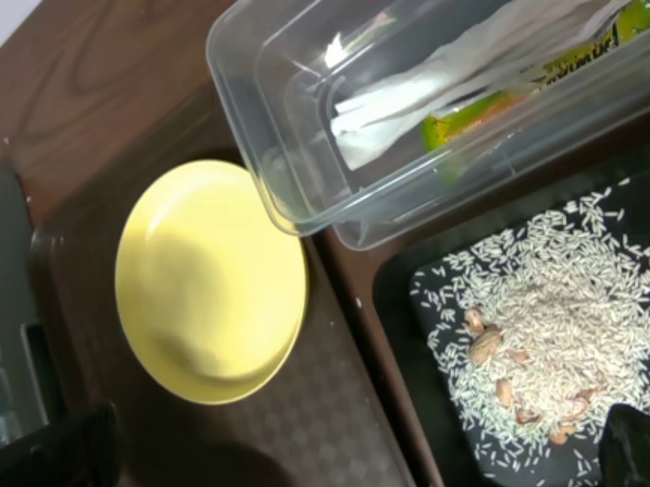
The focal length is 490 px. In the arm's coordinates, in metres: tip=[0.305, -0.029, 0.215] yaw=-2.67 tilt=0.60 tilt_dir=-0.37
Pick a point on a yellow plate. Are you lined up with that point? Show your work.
Yellow plate: at (211, 267)
Going straight down, the gripper lands at: (507, 327)
Gap right in the picture ≈ -0.225 m
Gap up in the picture ≈ 0.036 m
Picture right, in the arm's axes = (cos(yaw), sin(yaw)) = (cos(-2.67), sin(-2.67)) = (-0.891, -0.454)
Picture up, in the arm's axes = (-sin(yaw), cos(yaw)) = (0.454, -0.891)
Move = gap right * picture right + gap up * picture up = -0.225 * (-0.891, -0.454) + 0.036 * (0.454, -0.891) = (0.217, 0.070) m
Target = tip + move = (0.305, -0.029) + (0.217, 0.070) = (0.522, 0.041) m
Distance to move = sqrt(0.217^2 + 0.070^2) = 0.228 m
Lined up (within 0.02 m)? 0.228 >= 0.02, so no
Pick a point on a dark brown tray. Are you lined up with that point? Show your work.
Dark brown tray: at (294, 448)
Going straight down, the gripper lands at: (507, 327)
Gap right in the picture ≈ -0.151 m
Gap up in the picture ≈ -0.098 m
Picture right, in the arm's axes = (cos(yaw), sin(yaw)) = (cos(-2.67), sin(-2.67)) = (-0.891, -0.454)
Picture up, in the arm's axes = (-sin(yaw), cos(yaw)) = (0.454, -0.891)
Move = gap right * picture right + gap up * picture up = -0.151 * (-0.891, -0.454) + (-0.098) * (0.454, -0.891) = (0.090, 0.156) m
Target = tip + move = (0.305, -0.029) + (0.090, 0.156) = (0.395, 0.127) m
Distance to move = sqrt(0.090^2 + 0.156^2) = 0.180 m
Lined up (within 0.02 m)? 0.180 >= 0.02, so no
